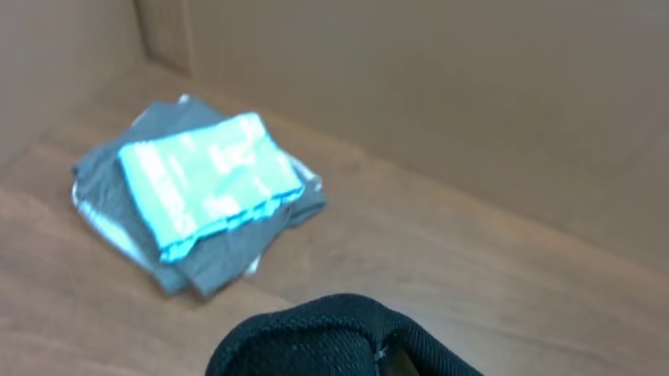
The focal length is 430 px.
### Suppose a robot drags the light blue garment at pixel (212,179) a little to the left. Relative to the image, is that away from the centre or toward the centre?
Away from the centre

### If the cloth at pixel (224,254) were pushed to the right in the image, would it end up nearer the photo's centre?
Yes

